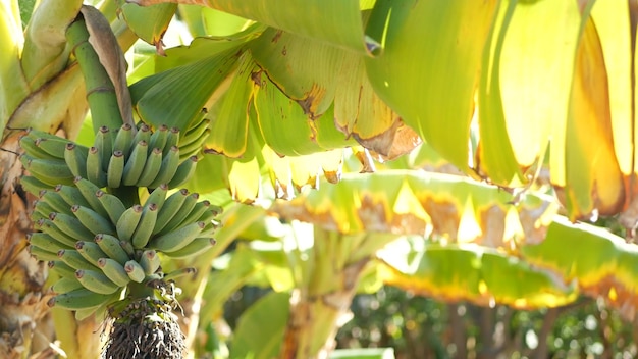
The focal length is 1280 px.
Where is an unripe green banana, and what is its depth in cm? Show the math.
Pixel: (80, 300)
Endpoints: (47, 302), (116, 297)
Size in pixels = sqrt((116 - 47)^2 + (302 - 297)^2) = 69 px
Actual size ≈ 13.5 cm
Depth = focal length * actual size / size in pixels = 1280 * 13.5 / 69 = 250.4 cm
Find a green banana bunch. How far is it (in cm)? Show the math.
Pixel: (104, 220)
Endpoints: (39, 259), (208, 131)
Size in pixels = sqrt((208 - 39)^2 + (259 - 131)^2) = 212 px
Actual size ≈ 41.3 cm
Depth = focal length * actual size / size in pixels = 1280 * 41.3 / 212 = 249.4 cm
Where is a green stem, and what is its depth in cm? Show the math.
Pixel: (94, 79)
Endpoints: (74, 21), (112, 127)
Size in pixels = sqrt((112 - 74)^2 + (127 - 21)^2) = 113 px
Actual size ≈ 23.1 cm
Depth = focal length * actual size / size in pixels = 1280 * 23.1 / 113 = 261.7 cm
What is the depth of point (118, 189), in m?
2.536
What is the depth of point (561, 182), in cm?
242.6
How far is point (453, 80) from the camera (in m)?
2.434
